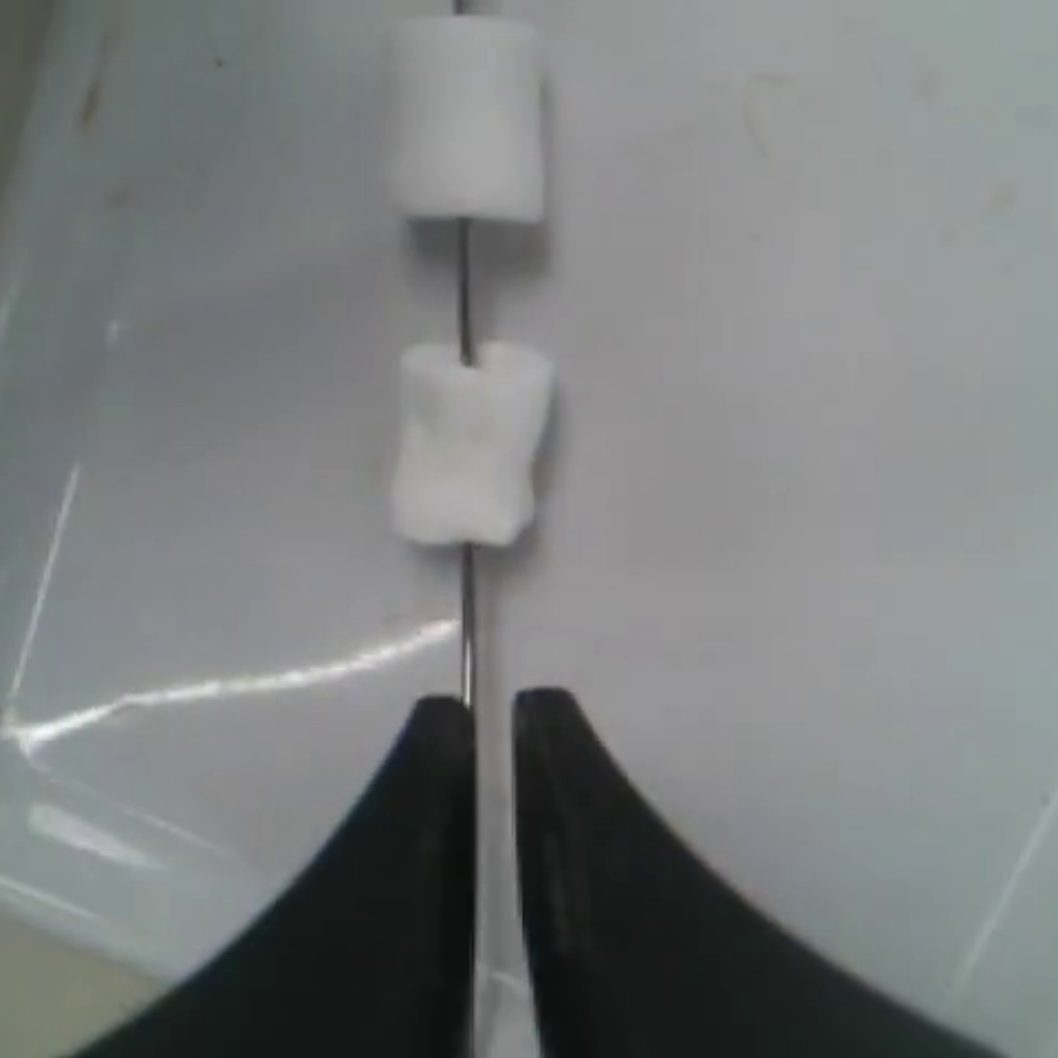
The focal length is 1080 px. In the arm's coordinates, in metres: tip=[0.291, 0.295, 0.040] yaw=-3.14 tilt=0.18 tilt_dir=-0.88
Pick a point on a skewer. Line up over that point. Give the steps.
Skewer: pixel (468, 629)
Where the gripper would land: (525, 631)
Gap right in the image ≈ -0.009 m
Gap up in the image ≈ 0.000 m
Image right, in the arm's axes = (cos(yaw), sin(yaw)) = (cos(-3.14), sin(-3.14)) = (-1.000, -0.002)
Image up, in the arm's axes = (-sin(yaw), cos(yaw)) = (0.002, -1.000)
Move = gap right · image right + gap up · image up = -0.009 · (-1.000, -0.002) + 0.000 · (0.002, -1.000) = (0.009, 0.000) m
Goal = tip + move = (0.291, 0.295) + (0.009, 0.000) = (0.300, 0.295) m
Distance to move = √(0.009² + 0.000²) = 0.009 m
Already lined up (within 0.02 m)? 0.009 < 0.02, so yes
